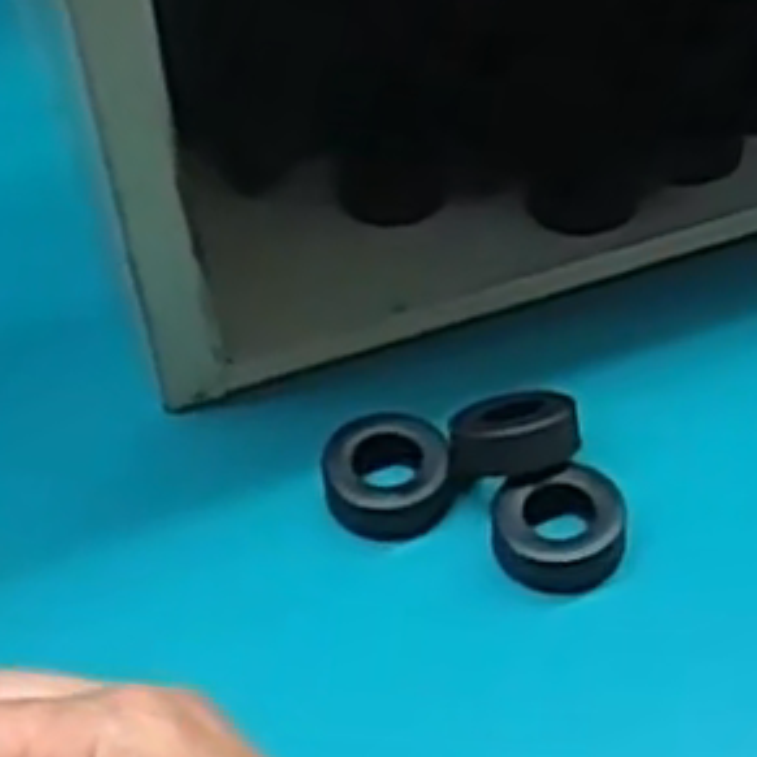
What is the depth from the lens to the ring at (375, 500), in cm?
48.7
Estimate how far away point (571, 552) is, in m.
0.464
